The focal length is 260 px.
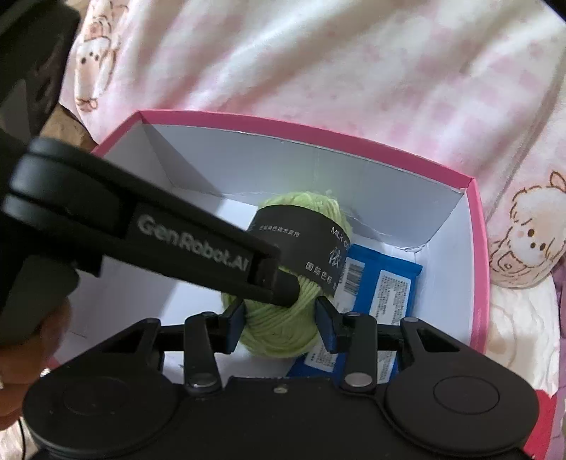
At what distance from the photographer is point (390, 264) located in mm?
232

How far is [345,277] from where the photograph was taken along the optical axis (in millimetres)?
222

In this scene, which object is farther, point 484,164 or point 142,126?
point 142,126

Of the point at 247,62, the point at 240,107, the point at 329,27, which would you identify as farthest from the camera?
the point at 240,107

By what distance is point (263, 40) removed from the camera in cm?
18.4

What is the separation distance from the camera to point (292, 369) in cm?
19.1

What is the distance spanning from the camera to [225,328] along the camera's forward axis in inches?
4.02

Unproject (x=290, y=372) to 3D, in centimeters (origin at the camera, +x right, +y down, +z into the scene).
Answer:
(0.9, 10.1, 19.0)

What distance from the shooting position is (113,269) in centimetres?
23.3

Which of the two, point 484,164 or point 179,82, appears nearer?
point 484,164

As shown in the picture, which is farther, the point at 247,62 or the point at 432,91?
the point at 247,62

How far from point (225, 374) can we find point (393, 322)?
0.480ft

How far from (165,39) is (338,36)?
0.164 meters

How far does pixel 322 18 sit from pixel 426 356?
23.8cm

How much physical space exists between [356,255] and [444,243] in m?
0.082

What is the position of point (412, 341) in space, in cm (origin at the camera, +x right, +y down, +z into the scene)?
(4.2, 3.2, 7.3)

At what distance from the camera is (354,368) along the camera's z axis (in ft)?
0.202

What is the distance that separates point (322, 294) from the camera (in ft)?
0.461

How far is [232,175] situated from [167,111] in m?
0.097

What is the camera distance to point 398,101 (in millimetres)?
190

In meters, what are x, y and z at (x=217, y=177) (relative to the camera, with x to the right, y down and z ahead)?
(-0.069, -0.072, 0.285)

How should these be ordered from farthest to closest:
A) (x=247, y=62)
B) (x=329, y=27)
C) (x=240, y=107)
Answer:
(x=240, y=107) > (x=247, y=62) > (x=329, y=27)

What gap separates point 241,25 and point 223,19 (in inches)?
0.75
